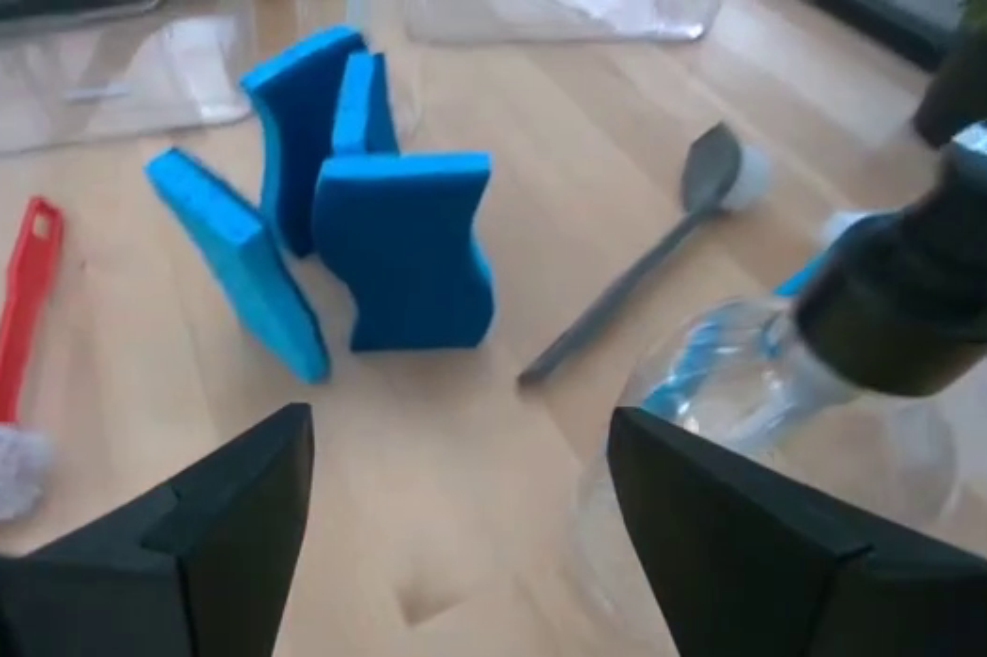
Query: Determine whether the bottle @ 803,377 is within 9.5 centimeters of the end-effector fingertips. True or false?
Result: true
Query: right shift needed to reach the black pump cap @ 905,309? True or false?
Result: true
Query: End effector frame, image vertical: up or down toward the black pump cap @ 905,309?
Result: up
